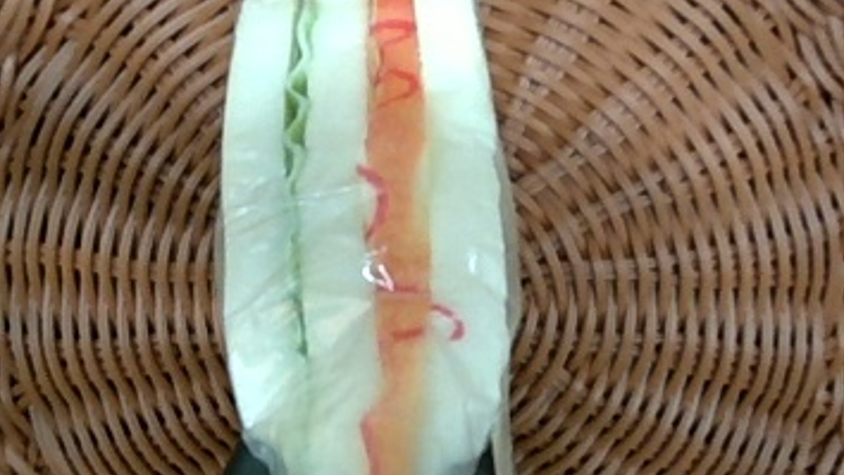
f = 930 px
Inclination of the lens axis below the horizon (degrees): 77
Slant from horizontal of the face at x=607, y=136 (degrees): 5
